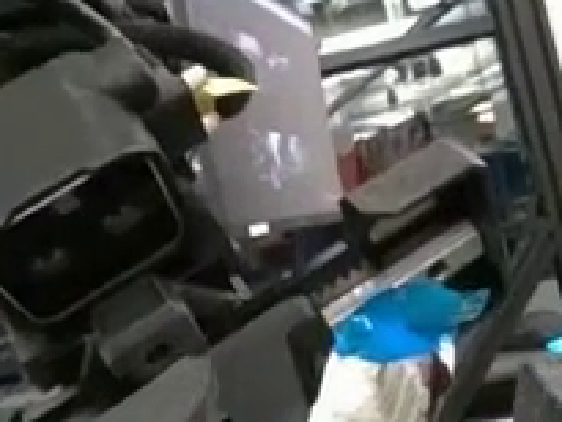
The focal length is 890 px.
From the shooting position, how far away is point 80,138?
187mm

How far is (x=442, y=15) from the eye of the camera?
3718 mm

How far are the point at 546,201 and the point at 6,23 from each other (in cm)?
59.2

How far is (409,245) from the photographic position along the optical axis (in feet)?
0.75

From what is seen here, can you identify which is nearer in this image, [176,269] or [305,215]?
[176,269]

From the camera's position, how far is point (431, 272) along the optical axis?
22.7 centimetres

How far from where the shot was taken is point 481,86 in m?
3.72

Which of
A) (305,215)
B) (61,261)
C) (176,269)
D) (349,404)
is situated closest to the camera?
(349,404)

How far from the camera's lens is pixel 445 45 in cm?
370.6

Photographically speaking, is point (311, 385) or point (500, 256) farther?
point (500, 256)

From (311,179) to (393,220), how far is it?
1148 mm

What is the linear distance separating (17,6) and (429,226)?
119 mm

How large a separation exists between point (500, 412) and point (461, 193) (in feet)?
2.88

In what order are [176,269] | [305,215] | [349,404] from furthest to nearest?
[305,215]
[176,269]
[349,404]

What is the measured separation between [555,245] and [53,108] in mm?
624

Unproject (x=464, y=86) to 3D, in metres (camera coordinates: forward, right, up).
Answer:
(3.710, 0.757, 0.512)

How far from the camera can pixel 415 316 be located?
14.1 cm

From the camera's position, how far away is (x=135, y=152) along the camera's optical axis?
0.19m

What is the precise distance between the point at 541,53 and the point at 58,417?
0.62 metres

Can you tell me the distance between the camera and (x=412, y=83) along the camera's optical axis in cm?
369.1

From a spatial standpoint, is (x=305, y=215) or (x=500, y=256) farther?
(x=305, y=215)

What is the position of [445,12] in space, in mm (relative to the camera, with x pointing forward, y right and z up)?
(3719, 677, 817)

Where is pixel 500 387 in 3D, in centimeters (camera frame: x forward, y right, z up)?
(103.2, 25.5, -20.7)
